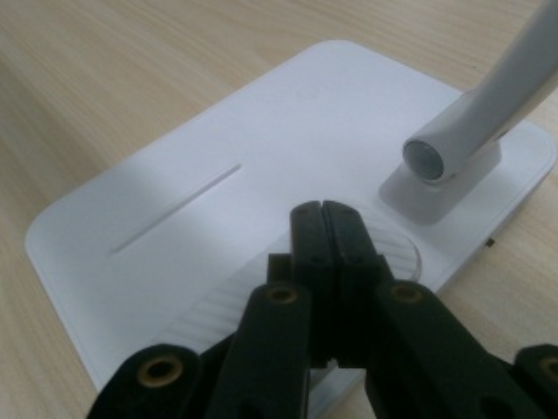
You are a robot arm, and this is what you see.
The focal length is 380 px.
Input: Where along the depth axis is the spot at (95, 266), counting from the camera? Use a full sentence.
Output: The estimated depth of the spot at (95, 266) from the camera is 5.1 in.
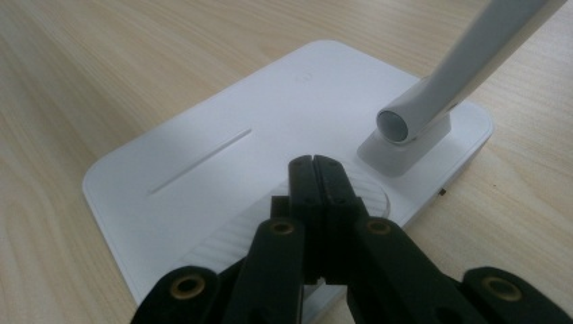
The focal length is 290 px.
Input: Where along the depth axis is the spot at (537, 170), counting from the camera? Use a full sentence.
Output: The estimated depth of the spot at (537, 170) from the camera is 5.6 in.
